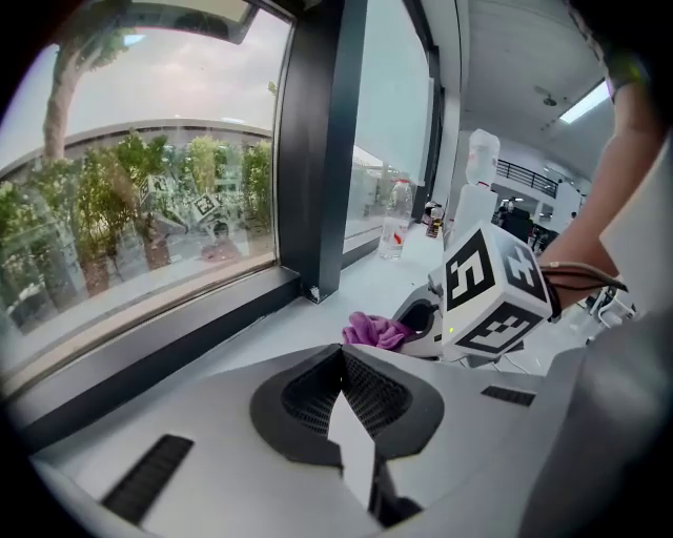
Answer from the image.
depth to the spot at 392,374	6 centimeters
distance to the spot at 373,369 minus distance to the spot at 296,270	-25 centimeters
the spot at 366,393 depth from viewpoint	7 centimeters
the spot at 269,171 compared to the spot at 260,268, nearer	the spot at 269,171
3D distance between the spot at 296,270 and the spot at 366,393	28 centimeters
